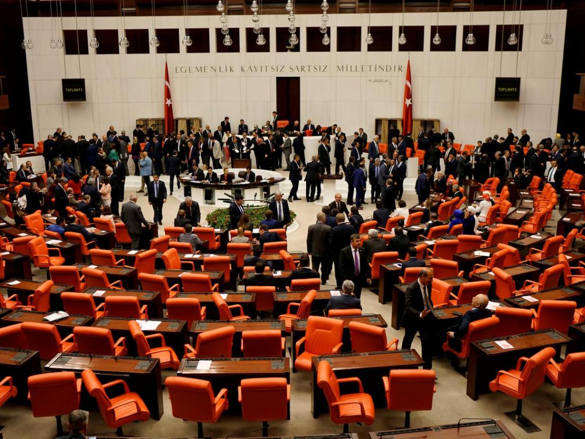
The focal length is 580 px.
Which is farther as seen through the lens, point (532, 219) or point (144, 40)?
point (144, 40)

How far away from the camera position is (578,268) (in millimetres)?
9721

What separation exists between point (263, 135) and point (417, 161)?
587 centimetres

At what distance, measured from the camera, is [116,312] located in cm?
755

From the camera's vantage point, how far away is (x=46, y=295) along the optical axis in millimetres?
7975

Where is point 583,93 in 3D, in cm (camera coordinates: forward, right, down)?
(1996, 995, -431)

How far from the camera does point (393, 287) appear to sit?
28.6 ft

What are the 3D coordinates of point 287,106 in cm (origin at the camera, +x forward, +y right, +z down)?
(2411, -19, -467)

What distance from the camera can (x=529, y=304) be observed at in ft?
25.5

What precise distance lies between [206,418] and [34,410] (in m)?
1.65

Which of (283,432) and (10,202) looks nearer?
(283,432)

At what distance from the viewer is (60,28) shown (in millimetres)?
23261

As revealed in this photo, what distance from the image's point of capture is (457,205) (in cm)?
1406

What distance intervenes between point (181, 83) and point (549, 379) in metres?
19.9

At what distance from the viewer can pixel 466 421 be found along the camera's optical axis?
6270 mm

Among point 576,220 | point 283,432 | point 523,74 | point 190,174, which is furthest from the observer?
point 523,74

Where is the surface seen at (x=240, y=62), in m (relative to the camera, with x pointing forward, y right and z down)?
(23.48, -2.11, -6.31)

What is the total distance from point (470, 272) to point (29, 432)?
7.16 meters

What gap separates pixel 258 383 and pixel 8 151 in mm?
17905

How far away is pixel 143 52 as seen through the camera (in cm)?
2420

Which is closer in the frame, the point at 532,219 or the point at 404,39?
the point at 532,219

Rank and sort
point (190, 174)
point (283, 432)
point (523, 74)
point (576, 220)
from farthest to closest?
point (523, 74) > point (190, 174) > point (576, 220) > point (283, 432)

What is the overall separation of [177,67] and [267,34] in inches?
153
